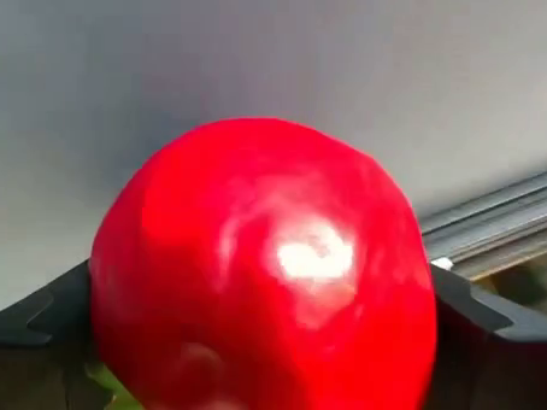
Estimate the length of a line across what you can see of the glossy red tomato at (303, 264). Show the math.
True size ≈ 6.2 cm
Edge pixels: (90, 264), (428, 264)
Size in pixels = 428 - 90 = 338 px
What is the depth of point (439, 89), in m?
0.137
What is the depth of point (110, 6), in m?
0.080
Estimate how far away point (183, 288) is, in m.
0.061
